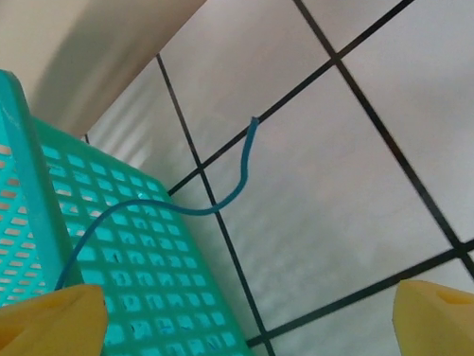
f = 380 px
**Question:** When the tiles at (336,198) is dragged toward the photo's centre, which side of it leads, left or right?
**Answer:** Left.

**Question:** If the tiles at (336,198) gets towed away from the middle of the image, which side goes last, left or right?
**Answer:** Left.

